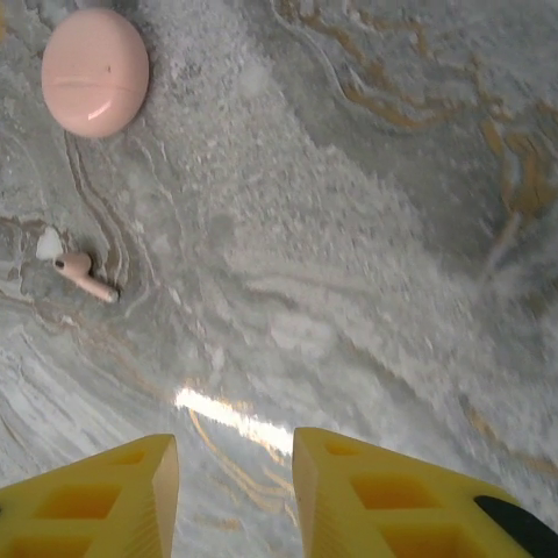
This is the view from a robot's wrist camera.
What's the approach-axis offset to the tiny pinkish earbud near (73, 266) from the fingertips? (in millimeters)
116 mm
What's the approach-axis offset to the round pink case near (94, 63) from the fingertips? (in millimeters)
121 mm
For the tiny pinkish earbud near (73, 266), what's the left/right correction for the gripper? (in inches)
3 in left
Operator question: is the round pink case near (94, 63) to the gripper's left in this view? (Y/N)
Y
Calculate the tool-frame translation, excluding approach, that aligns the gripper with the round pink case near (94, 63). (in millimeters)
52 mm left, then 73 mm up
